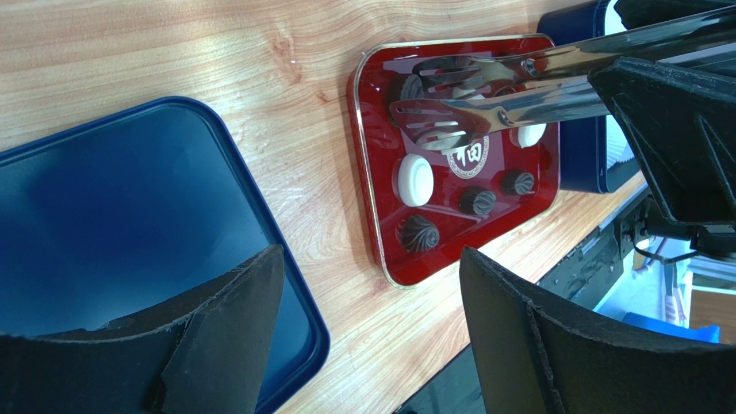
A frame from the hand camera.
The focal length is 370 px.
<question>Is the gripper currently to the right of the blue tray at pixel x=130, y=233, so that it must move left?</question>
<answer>yes</answer>
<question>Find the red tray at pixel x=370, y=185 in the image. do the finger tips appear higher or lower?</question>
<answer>lower</answer>
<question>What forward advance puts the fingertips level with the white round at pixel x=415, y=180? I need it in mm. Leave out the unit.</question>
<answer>110</answer>
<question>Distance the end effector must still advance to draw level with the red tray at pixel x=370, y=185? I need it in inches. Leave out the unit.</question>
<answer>3.4</answer>
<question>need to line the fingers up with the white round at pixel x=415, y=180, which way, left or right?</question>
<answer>right</answer>
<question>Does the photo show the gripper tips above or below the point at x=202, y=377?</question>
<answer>above</answer>
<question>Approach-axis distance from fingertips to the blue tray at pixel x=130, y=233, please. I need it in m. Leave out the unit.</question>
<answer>0.024</answer>
